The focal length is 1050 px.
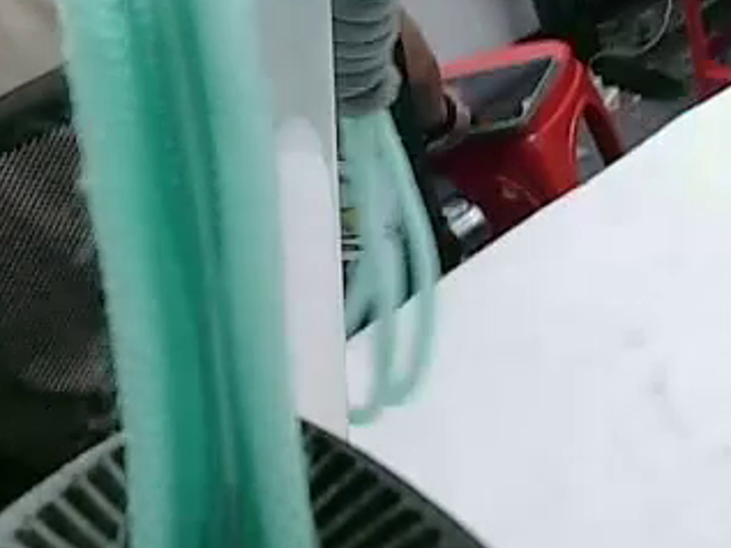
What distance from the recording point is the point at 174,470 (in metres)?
0.101

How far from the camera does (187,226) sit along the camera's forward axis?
10.1cm

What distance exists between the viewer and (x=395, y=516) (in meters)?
0.108

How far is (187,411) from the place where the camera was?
0.101 m

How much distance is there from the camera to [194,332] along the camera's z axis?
0.102m
